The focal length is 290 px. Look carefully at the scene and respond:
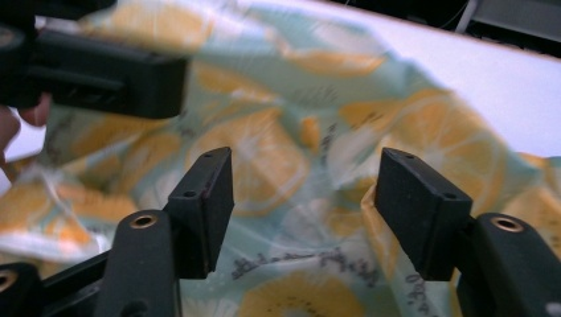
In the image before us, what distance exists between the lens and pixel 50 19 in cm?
12.3

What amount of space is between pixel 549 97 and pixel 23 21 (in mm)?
391

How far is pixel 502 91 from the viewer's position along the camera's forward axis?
0.276 metres

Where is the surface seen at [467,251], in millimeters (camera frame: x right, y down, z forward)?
(43, 22, 66)

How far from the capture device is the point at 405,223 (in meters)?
0.081

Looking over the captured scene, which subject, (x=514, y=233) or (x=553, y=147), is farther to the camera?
(x=553, y=147)

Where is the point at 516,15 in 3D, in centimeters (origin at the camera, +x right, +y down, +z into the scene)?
(103.1, -62.5, 124.6)

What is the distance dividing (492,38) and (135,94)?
1768 mm

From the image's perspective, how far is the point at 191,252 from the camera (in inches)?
2.73

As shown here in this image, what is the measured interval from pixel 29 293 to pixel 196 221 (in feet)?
0.110

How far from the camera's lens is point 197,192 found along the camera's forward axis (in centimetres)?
6.9

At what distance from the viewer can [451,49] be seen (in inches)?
13.09

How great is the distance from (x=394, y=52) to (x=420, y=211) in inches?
12.00

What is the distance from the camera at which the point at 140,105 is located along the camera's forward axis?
0.076 metres

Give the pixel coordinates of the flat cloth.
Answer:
(265, 152)

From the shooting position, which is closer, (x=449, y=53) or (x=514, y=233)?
(x=514, y=233)

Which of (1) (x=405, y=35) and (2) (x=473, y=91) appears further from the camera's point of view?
(1) (x=405, y=35)

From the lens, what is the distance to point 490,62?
31.1 centimetres
